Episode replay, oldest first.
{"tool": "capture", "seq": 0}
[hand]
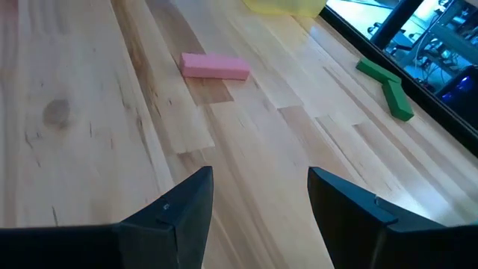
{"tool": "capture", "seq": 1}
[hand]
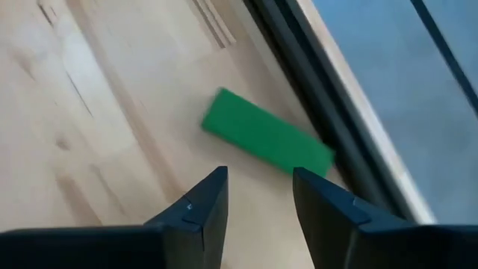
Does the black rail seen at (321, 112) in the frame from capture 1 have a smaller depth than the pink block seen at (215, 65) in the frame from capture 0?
Yes
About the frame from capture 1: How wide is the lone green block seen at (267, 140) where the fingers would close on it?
Roughly 24 mm
